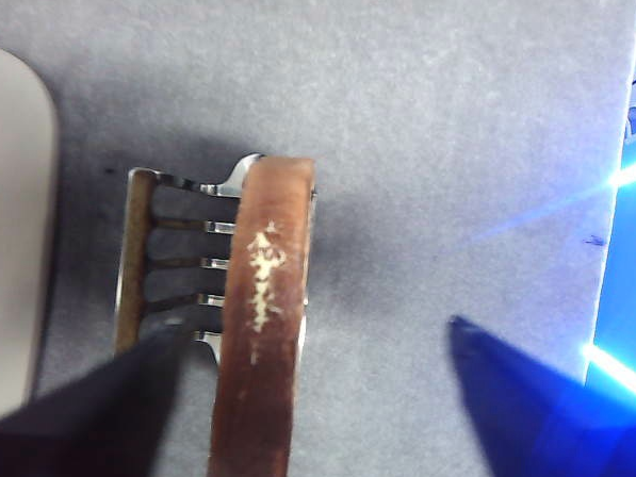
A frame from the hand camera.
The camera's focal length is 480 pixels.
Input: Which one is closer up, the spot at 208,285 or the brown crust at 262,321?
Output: The brown crust at 262,321
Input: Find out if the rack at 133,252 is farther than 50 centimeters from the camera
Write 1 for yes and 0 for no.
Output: 0
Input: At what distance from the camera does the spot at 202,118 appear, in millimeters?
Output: ~256 millimeters
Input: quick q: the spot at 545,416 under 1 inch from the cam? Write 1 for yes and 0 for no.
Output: 0
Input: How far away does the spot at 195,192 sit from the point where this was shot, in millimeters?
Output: ~255 millimeters
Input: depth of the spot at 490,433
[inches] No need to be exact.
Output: ~4 inches
